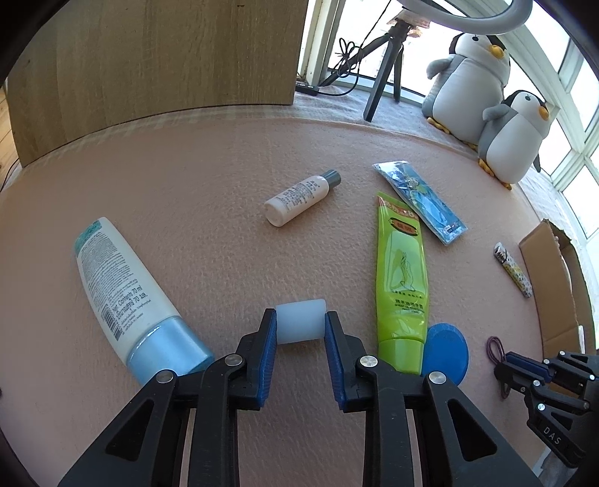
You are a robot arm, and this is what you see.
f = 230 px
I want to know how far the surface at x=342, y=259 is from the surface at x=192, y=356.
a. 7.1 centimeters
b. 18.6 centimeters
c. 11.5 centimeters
c
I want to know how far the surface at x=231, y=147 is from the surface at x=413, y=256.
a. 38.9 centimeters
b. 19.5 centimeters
b
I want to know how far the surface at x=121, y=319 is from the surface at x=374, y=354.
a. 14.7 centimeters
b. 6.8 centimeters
a
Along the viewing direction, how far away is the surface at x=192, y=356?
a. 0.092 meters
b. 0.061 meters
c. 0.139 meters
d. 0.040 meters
a
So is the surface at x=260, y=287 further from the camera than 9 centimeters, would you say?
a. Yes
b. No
a
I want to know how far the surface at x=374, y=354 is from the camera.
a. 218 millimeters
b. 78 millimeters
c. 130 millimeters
c
